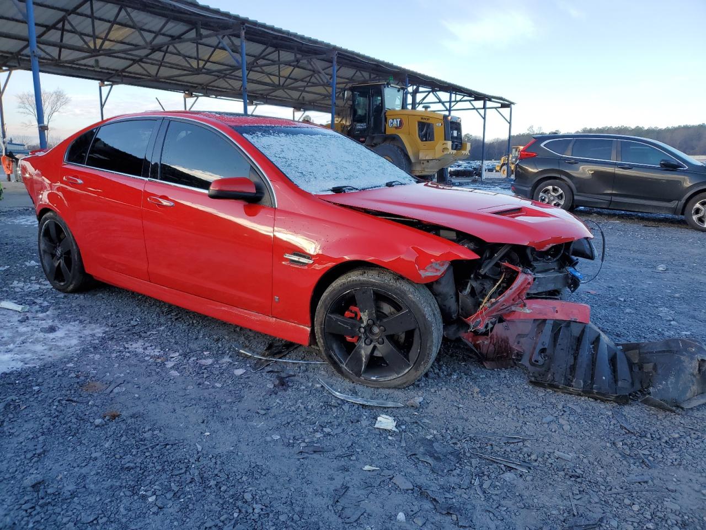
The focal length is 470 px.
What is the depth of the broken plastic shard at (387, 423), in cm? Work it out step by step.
Endpoints: (375, 423), (396, 423)
True size: about 10.9 cm
Apparent size = 396 - 375 = 21 px
Depth = focal length * true size / apparent size = 470 * 10.9 / 21 = 244.0 cm
